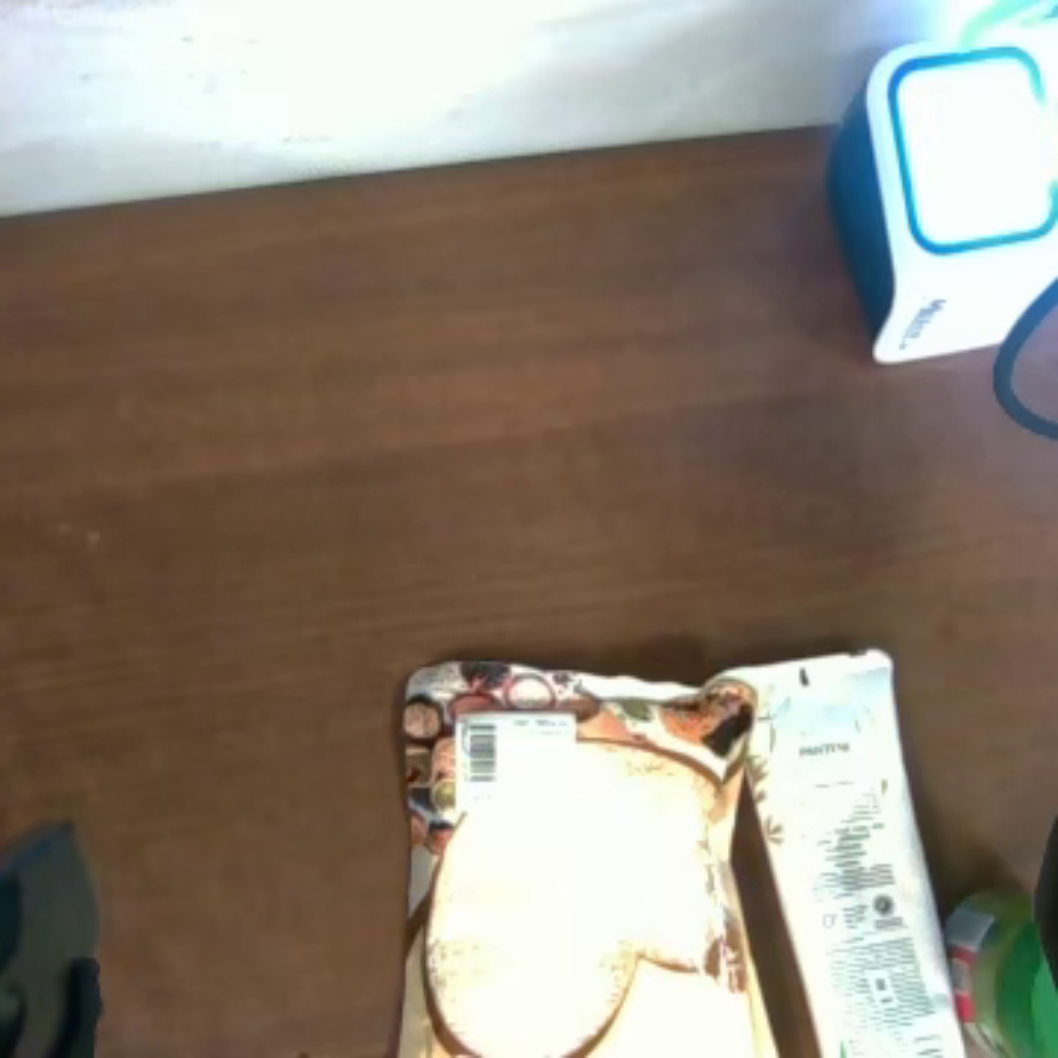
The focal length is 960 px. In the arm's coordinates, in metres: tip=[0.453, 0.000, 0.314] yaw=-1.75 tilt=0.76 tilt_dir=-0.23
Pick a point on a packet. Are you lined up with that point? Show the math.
Packet: at (574, 768)
Going straight down, the gripper lands at: (530, 836)
Error right in the picture ≈ 0.017 m
Error up in the picture ≈ 0.028 m
Picture right, in the arm's axes = (cos(yaw), sin(yaw)) = (cos(-1.75), sin(-1.75)) = (-0.178, -0.984)
Picture up, in the arm's axes = (-sin(yaw), cos(yaw)) = (0.984, -0.178)
Move = error right × picture right + error up × picture up = 0.017 × (-0.178, -0.984) + 0.028 × (0.984, -0.178) = (0.025, -0.022) m
New position = tip + move = (0.453, 0.000) + (0.025, -0.022) = (0.478, -0.022) m
Length of the move = √(0.025² + (-0.022)²) = 0.033 m
Lined up (within 0.02 m)? 0.033 ≥ 0.02, so no
